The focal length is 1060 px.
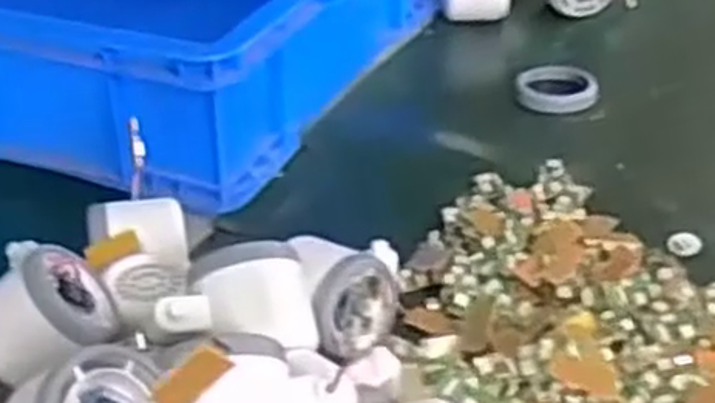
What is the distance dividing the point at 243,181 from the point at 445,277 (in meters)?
0.153

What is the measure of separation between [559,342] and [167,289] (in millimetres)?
198

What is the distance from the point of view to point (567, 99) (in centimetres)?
80.8

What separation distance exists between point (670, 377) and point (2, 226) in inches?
22.44

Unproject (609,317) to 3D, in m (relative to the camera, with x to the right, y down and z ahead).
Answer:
(0.131, 0.062, 0.581)

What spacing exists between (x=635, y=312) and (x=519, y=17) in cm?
42.7

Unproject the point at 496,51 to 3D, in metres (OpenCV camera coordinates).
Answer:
(0.119, -0.131, 0.960)

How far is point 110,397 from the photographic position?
39.4 cm

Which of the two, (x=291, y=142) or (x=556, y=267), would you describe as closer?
(x=556, y=267)

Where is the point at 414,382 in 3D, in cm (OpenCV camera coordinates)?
(2.8, 9.2, 54.1)

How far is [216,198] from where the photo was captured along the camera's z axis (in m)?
0.678

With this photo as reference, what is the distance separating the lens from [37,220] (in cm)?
88.0

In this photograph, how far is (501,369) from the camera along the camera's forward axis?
533mm

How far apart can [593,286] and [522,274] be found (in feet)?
0.123

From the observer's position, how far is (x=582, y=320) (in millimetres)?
569

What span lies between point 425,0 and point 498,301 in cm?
41.9

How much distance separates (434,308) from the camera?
0.602 meters

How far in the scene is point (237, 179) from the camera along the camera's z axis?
680 mm

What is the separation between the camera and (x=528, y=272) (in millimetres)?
604
